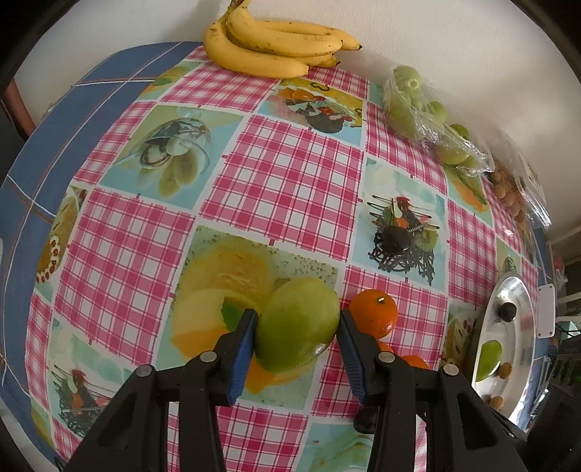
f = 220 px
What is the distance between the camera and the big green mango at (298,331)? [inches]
Close to 3.8 in.
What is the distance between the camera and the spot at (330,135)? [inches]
Close to 8.0 in.
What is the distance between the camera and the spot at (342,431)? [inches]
Close to 5.3 in.
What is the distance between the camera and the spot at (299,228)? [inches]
Close to 6.7 in.
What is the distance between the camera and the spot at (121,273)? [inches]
Close to 5.2 in.
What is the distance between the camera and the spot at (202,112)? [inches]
Close to 7.2 in.
